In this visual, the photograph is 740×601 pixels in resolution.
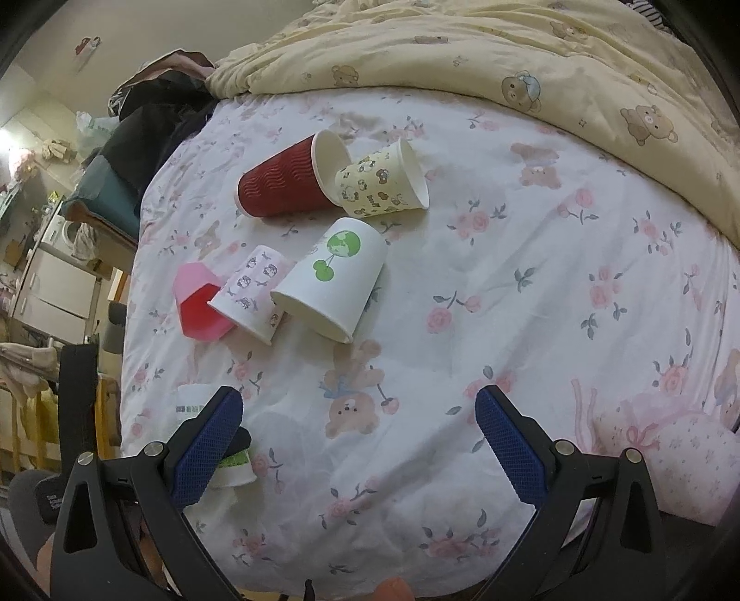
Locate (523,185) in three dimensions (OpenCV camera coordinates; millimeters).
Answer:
(150, -111, 210)

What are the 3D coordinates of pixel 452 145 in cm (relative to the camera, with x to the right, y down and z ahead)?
(9.9, -17.1, 25.4)

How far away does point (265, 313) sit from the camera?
226 millimetres

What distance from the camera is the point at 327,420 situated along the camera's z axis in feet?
0.689

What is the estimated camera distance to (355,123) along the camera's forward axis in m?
0.336

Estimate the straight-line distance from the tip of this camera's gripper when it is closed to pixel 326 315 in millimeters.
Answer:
64

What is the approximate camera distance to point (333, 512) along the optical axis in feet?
0.539

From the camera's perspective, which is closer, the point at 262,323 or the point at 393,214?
the point at 262,323

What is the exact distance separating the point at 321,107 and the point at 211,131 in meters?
0.347

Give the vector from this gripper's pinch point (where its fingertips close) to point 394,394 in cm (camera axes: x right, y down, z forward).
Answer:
(2.5, 2.7, 7.1)

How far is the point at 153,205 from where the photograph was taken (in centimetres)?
47.8

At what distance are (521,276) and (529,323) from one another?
0.038 m

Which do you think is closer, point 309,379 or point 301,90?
point 309,379

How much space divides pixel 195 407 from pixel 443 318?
200 mm

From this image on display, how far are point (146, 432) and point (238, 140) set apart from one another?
525 mm

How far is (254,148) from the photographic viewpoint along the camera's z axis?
1.374ft

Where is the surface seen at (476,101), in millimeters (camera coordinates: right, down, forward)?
(146, -255, 262)

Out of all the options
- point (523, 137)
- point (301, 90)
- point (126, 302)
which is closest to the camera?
point (523, 137)

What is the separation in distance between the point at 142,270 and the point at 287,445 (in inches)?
16.21

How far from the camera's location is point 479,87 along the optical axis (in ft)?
0.783

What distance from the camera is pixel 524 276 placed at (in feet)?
0.617

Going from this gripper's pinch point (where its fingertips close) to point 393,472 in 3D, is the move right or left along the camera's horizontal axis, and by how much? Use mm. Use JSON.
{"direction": "right", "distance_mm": 22}

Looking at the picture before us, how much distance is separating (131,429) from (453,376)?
392 millimetres

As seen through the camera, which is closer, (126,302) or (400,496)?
(400,496)

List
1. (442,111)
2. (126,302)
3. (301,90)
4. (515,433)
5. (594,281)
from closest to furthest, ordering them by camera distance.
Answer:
(515,433), (594,281), (442,111), (301,90), (126,302)

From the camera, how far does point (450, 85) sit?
268mm

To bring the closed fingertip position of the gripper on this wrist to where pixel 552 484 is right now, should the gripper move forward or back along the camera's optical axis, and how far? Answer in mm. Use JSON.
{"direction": "back", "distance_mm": 78}
